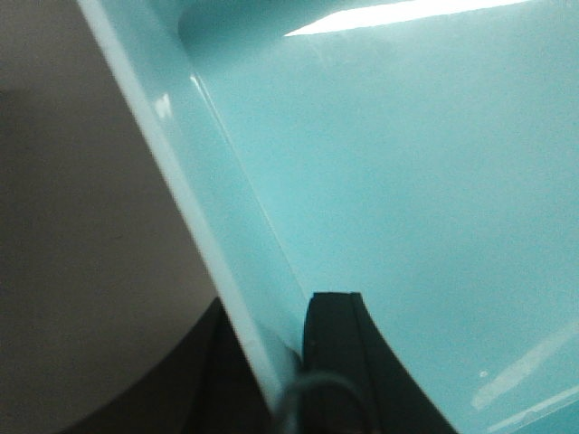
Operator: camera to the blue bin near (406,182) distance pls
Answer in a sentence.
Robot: From where the picture was taken, the blue bin near (406,182) is about 18.9 centimeters away.
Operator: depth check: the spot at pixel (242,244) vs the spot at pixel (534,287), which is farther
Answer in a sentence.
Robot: Depth comparison of the spot at pixel (242,244) and the spot at pixel (534,287): the farther is the spot at pixel (534,287).
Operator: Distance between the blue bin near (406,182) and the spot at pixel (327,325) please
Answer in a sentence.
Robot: From the blue bin near (406,182) to the spot at pixel (327,325) it is 11.2 centimeters.
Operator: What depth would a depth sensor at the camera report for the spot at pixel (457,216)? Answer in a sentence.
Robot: The camera is separated from the spot at pixel (457,216) by 19.1 centimeters.
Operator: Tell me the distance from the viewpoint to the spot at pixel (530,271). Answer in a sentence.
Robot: The z-distance from the camera to the spot at pixel (530,271) is 19.3 centimeters.
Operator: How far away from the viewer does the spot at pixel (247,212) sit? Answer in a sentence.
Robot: The camera is separated from the spot at pixel (247,212) by 15.4 centimeters.
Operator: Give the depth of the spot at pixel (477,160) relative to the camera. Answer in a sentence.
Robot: The distance between the lens and the spot at pixel (477,160) is 19.0 centimeters.
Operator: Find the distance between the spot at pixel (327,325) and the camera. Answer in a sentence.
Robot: The spot at pixel (327,325) lies at roughly 9.1 centimeters from the camera.
